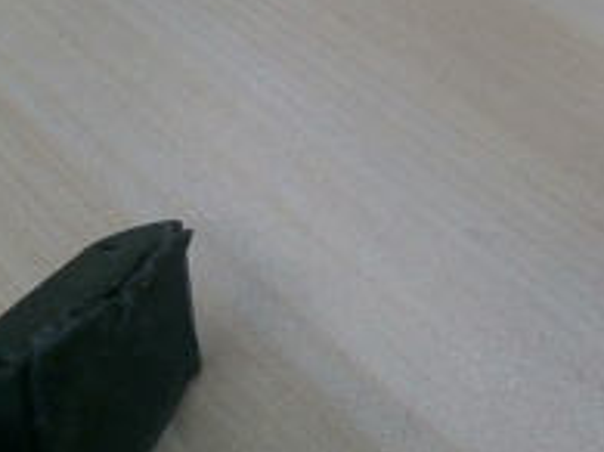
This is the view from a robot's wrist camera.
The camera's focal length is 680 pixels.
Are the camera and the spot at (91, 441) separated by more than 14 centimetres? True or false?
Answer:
False.
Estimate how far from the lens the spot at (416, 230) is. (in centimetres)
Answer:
11.0 centimetres.
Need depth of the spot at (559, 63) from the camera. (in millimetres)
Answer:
121 millimetres.
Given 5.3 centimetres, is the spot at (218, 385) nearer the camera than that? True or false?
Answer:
False.
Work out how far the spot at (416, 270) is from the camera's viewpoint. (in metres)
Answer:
0.107 metres.
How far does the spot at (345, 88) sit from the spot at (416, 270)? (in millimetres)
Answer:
39 millimetres.
